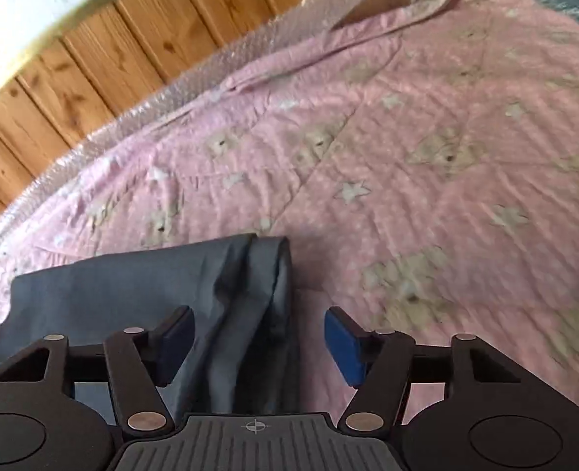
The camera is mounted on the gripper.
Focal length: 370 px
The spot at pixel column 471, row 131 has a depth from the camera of 11.6 inches.
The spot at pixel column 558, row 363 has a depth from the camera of 5.9 inches.
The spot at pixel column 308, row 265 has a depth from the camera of 10.3 inches.
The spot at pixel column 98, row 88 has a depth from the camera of 16.7 inches.
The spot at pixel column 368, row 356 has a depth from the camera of 3.8 inches.
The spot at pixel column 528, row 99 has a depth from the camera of 11.5 inches.
